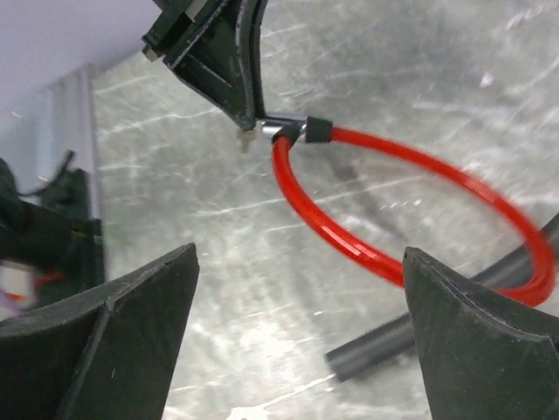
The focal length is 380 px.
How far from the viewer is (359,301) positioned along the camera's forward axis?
30.8 cm

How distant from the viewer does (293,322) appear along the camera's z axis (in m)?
0.32

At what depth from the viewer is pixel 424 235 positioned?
1.004 feet

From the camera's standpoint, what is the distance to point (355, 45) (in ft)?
1.36

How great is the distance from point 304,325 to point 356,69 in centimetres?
26.8

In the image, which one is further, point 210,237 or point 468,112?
point 210,237

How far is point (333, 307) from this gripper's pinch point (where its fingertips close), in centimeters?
18.2

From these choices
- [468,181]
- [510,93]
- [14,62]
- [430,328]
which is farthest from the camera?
[14,62]

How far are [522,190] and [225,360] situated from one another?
0.943 ft

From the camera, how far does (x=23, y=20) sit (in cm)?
52.9

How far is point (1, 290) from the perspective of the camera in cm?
47.1

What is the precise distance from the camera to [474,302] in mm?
86

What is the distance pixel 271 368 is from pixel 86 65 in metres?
0.53

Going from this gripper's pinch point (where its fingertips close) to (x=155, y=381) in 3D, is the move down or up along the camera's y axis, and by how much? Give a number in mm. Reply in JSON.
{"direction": "down", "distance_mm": 33}

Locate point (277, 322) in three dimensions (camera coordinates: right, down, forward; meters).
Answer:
(-0.001, 0.097, 0.330)

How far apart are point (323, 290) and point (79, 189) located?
0.34m

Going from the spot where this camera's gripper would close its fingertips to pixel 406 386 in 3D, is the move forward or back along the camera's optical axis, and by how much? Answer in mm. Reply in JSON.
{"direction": "forward", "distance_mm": 122}

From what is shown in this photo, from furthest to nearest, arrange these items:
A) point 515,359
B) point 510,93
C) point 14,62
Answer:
1. point 14,62
2. point 510,93
3. point 515,359

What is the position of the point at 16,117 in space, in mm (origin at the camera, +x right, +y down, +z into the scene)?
(-405, -142, 617)

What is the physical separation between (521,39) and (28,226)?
507 millimetres

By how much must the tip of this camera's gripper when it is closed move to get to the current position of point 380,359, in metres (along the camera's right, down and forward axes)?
(0.066, 0.090, 0.121)

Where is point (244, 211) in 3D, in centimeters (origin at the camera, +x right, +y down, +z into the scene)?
(-3.4, 0.1, 38.7)

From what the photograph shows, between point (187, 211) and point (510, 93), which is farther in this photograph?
point (187, 211)

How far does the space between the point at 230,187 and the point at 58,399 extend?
1.109 ft

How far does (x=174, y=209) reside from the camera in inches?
16.76

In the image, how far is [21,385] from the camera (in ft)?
0.21

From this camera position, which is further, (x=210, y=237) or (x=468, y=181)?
(x=210, y=237)
